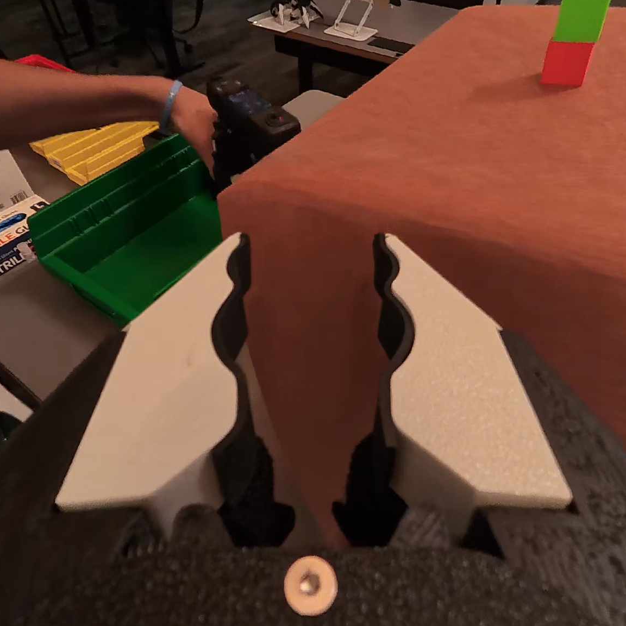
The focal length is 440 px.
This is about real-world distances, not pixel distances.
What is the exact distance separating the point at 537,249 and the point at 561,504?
121 mm

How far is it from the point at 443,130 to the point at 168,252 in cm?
44.8

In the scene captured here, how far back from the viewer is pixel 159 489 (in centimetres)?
6.6

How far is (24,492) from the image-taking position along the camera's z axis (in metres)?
0.066

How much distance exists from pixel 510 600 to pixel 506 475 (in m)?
0.019

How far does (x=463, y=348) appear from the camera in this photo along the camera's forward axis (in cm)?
8.9

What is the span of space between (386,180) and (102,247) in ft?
1.621

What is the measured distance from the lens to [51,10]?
4.200 meters

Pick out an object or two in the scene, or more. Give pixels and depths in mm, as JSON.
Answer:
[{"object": "yellow bin", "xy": [96, 146], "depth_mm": 1148}, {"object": "rust-coloured cloth", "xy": [531, 214], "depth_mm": 168}, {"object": "green bin", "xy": [135, 242], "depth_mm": 609}]

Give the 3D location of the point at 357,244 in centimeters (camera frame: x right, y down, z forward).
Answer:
(2.0, -3.2, 19.4)

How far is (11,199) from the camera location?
42.60 inches

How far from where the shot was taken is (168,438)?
0.239 feet

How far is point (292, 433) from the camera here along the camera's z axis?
268 millimetres

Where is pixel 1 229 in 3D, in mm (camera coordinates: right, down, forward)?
(-685, -189, 960)

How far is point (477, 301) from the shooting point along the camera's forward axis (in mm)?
176
